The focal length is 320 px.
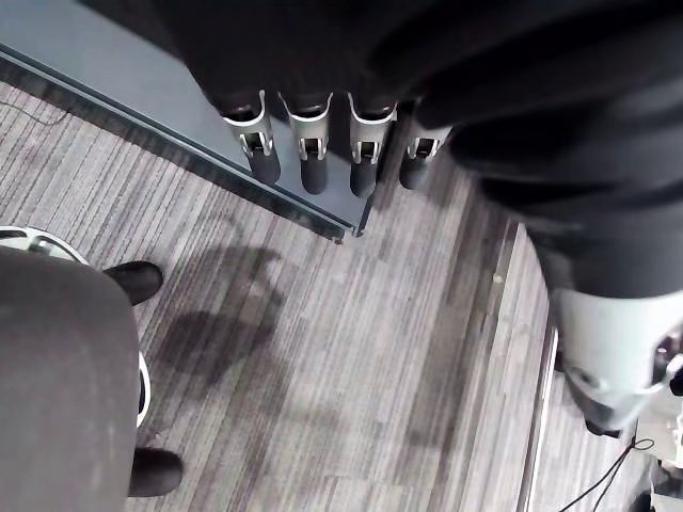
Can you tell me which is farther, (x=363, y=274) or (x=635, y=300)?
(x=363, y=274)

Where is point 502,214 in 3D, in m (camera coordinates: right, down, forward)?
(0.435, -0.148, 0.949)

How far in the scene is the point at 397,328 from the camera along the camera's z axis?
758mm

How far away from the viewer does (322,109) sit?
0.409ft

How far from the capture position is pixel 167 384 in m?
0.544

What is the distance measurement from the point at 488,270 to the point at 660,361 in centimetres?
86.2

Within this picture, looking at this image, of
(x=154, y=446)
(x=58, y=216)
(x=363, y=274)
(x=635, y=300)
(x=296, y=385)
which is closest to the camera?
(x=635, y=300)

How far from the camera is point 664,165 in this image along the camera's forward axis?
0.186 ft

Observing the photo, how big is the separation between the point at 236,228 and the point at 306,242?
139mm

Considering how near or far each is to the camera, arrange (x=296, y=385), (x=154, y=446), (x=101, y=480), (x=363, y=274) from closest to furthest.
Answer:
1. (x=101, y=480)
2. (x=154, y=446)
3. (x=296, y=385)
4. (x=363, y=274)

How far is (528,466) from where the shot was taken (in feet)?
2.782

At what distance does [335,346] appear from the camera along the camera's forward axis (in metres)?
0.685

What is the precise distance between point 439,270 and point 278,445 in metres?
0.530

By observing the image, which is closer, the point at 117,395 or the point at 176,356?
the point at 117,395

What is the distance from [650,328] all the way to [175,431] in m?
0.646

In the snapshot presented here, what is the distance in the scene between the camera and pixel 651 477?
1257 millimetres

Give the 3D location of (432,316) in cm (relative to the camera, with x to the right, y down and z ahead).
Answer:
(20.1, 12.5, 80.9)

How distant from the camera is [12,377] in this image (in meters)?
0.097

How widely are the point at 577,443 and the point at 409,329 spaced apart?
0.778 meters

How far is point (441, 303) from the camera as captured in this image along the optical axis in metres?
0.824

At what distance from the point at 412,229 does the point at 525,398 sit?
610 millimetres

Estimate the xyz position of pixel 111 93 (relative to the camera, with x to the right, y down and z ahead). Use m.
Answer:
(-0.305, -0.219, 0.414)

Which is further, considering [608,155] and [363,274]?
[363,274]
